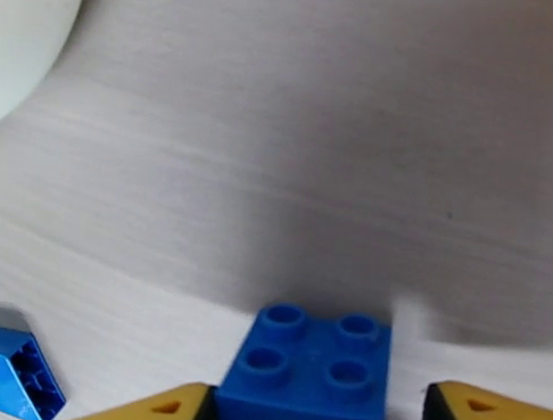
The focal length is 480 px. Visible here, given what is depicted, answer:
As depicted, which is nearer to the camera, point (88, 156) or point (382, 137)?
point (382, 137)

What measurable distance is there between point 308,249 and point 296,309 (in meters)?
0.013

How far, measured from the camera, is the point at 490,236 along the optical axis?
90 millimetres

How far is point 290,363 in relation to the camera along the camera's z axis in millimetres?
88

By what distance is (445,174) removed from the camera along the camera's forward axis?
0.088 meters

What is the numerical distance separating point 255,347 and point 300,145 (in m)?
0.041

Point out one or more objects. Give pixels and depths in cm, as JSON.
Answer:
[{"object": "blue brick", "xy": [306, 381], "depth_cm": 8.5}]

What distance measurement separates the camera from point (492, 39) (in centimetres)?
7.7

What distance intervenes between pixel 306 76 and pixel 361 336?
52 mm

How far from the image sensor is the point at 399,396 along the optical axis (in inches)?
4.35

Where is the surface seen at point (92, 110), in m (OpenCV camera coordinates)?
(-0.043, -0.022, 0.104)

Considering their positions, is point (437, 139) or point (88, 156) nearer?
point (437, 139)

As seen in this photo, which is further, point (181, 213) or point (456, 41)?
point (181, 213)

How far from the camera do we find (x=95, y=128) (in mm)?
106

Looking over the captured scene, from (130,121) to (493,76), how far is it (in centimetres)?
7.6

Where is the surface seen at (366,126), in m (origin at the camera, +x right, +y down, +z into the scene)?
(0.017, -0.016, 0.089)

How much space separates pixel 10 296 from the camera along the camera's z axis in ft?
0.454

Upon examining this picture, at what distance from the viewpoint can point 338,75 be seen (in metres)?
0.087
